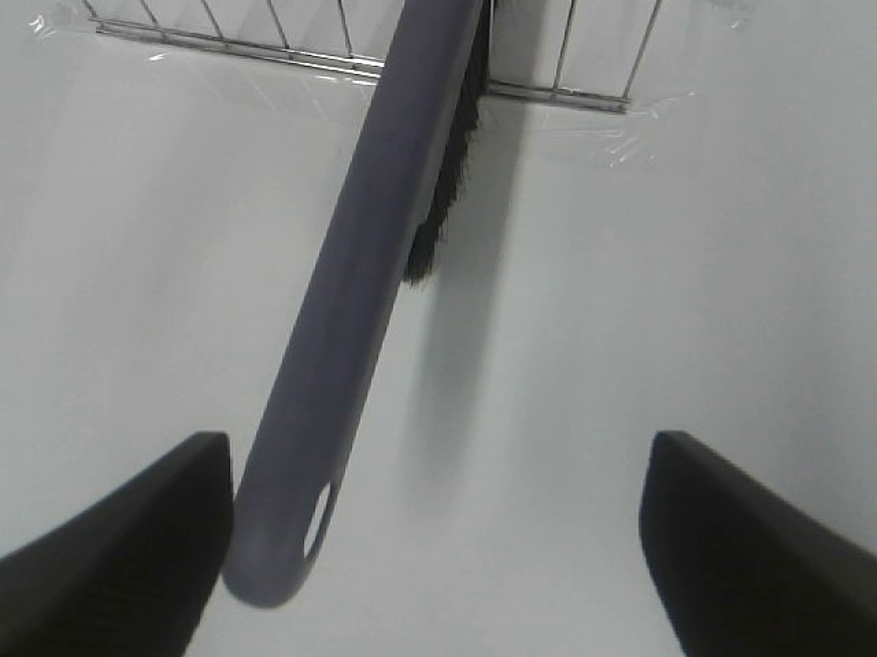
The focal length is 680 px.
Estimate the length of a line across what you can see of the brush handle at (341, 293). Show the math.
Actual size ≈ 2.8 cm
Edges: (310, 283), (390, 309)
Size in pixels = √((390 - 310)² + (309 - 283)²) = 84 px
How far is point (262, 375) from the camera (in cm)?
34.0
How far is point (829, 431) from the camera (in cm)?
32.8
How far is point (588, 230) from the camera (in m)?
0.351
